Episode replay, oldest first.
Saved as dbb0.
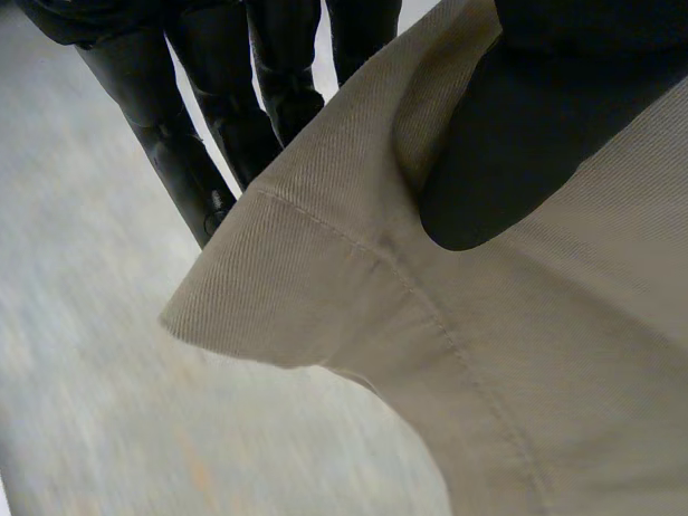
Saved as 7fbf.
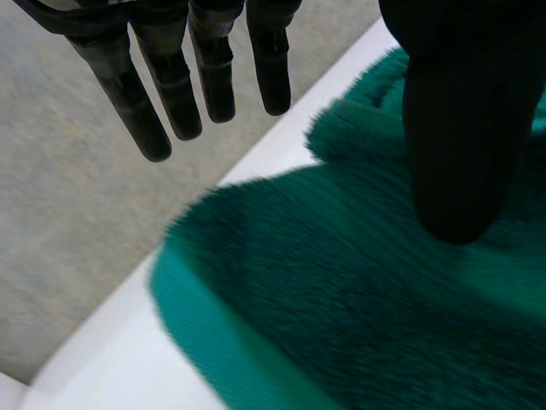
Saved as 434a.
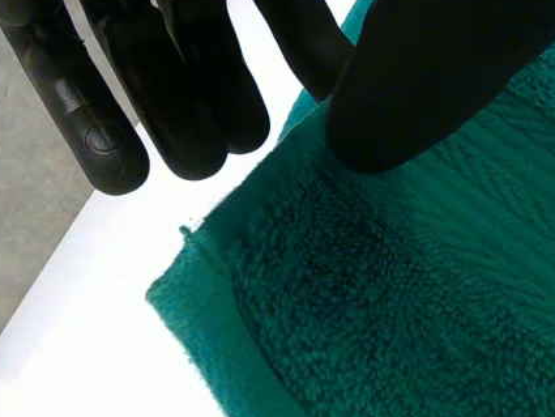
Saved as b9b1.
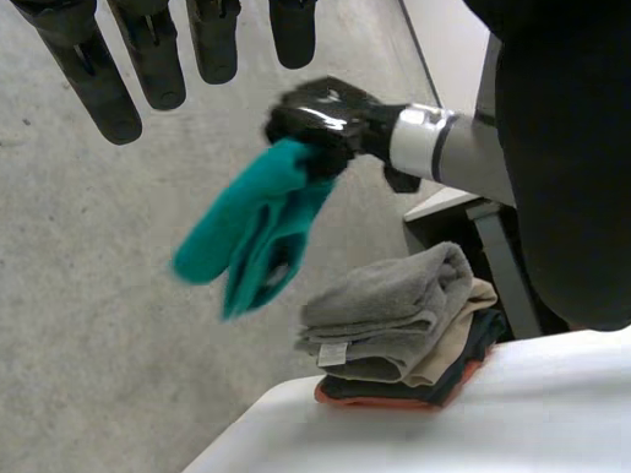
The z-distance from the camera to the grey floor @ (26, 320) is 634 mm.
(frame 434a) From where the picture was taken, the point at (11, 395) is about 500 mm away.
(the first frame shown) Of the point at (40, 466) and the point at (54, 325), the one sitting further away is the point at (54, 325).
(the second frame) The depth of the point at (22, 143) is 423 mm.
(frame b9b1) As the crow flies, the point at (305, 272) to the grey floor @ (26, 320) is 678 mm.
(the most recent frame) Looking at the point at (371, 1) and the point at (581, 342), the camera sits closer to the point at (581, 342).
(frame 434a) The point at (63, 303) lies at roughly 521 mm from the camera.
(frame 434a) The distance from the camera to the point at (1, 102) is 586 mm.
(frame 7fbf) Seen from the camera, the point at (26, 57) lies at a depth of 414 mm.
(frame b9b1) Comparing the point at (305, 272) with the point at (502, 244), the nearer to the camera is the point at (305, 272).
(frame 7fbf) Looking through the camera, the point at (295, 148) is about 373 mm away.
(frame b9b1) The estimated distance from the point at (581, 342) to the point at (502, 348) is 111 mm.
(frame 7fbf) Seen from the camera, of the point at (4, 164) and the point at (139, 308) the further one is the point at (4, 164).
